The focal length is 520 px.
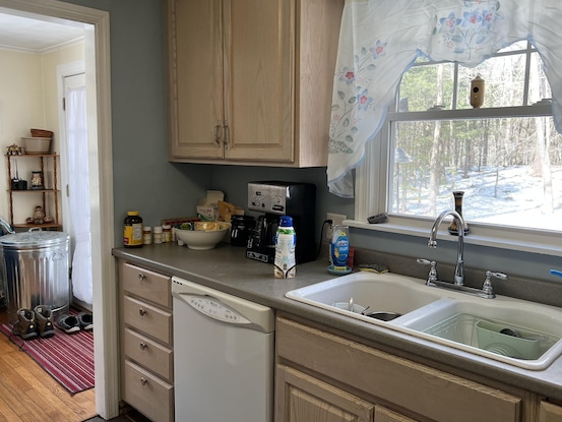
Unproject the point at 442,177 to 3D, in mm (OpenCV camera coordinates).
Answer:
(649, -135, 2107)

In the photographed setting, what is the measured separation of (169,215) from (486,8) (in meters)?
1.84

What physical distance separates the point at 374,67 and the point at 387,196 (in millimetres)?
553

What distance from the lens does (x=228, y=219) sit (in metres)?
2.86

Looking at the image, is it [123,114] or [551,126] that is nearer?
[551,126]

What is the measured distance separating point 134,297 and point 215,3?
4.71 feet

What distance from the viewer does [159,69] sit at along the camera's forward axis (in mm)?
2723

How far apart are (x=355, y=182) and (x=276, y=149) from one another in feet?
1.22

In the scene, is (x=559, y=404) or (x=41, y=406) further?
(x=41, y=406)

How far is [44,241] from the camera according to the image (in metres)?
4.05

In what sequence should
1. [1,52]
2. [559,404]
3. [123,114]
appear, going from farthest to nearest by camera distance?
[1,52]
[123,114]
[559,404]

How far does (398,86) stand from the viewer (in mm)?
2168

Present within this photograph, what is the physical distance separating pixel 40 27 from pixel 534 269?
358 cm

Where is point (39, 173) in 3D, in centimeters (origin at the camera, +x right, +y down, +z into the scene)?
(-212, -33, 457)

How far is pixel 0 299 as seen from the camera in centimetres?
437

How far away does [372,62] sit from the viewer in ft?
6.76

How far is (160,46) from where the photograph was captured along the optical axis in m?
2.71

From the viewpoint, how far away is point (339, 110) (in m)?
2.14

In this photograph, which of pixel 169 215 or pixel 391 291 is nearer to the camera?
pixel 391 291

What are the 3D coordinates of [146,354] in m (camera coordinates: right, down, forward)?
(-0.64, 0.68, 2.48)

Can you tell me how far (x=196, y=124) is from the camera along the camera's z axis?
8.49 ft

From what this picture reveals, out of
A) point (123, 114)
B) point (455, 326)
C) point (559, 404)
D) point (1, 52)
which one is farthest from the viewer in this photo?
point (1, 52)

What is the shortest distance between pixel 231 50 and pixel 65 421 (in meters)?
2.01
